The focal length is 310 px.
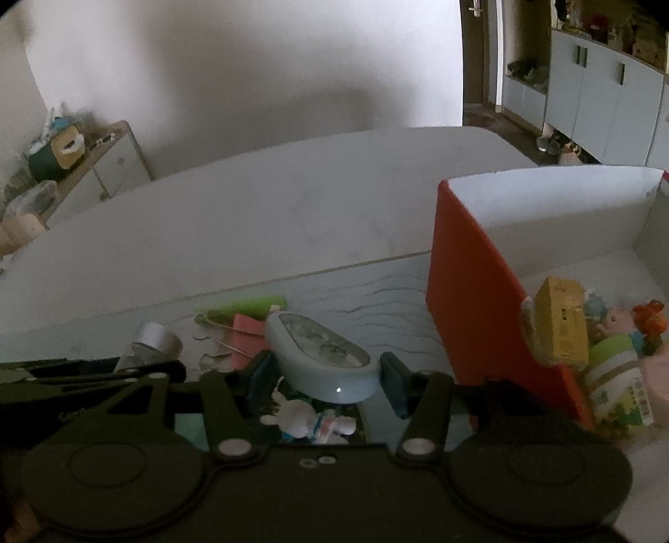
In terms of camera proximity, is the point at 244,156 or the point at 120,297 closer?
the point at 120,297

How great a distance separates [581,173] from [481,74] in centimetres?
249.1

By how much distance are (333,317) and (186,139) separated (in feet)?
3.256

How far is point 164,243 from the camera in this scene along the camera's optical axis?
34.1 centimetres

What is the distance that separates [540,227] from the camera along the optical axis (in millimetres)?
192

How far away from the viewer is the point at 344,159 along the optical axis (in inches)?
15.18

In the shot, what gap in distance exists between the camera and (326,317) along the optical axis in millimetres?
238

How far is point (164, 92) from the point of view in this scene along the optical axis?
769mm

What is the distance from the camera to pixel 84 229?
0.425m

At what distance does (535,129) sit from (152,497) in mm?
2507

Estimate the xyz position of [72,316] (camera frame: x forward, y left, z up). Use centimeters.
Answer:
(29.6, 30.8, -2.9)

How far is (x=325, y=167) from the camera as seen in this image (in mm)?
378

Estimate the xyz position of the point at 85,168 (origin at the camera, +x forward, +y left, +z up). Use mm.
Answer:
(646, 669, 350)

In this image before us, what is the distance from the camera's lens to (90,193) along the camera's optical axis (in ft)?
2.125

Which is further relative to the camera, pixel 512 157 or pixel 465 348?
pixel 512 157

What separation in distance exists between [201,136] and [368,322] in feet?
3.264

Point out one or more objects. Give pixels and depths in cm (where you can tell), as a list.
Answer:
- pale blue oval case (320,352)
- red box (473,293): 14.1 cm
- green-and-white jar (618,376)
- yellow carton (562,321): 15.6 cm

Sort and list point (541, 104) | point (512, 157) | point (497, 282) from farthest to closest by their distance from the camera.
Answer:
point (541, 104) → point (512, 157) → point (497, 282)
